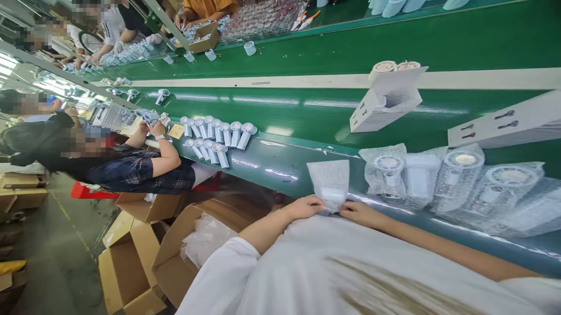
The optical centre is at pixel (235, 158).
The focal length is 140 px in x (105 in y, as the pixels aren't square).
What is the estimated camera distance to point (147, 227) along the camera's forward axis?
1.30m

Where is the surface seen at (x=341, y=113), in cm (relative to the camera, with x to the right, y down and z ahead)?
(41.0, -23.2, 53.4)

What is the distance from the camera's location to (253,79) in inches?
28.33

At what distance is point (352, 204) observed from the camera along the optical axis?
399 mm

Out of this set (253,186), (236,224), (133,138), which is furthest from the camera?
(253,186)

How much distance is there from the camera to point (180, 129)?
2.850ft

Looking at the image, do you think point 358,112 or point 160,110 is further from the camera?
point 160,110

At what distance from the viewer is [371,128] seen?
45.1 centimetres

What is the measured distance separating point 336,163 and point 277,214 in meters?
0.27

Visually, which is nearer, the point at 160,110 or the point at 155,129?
the point at 155,129

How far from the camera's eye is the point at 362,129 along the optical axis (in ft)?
1.53

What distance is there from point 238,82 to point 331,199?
0.83 meters

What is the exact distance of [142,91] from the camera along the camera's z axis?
1.16 metres

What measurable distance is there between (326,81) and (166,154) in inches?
34.64

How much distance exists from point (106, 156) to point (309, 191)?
1.00 meters

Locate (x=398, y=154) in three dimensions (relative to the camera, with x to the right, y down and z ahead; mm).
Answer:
(457, -17, 386)

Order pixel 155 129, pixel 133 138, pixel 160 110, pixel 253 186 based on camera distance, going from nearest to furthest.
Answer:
1. pixel 155 129
2. pixel 133 138
3. pixel 160 110
4. pixel 253 186

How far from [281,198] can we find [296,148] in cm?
90.1

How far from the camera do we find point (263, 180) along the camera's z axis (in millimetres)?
583

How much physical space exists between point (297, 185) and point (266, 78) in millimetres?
687

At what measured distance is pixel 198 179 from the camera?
0.98 m

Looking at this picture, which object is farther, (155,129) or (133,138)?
(133,138)

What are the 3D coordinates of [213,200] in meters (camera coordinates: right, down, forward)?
(-0.155, 0.386, 0.953)
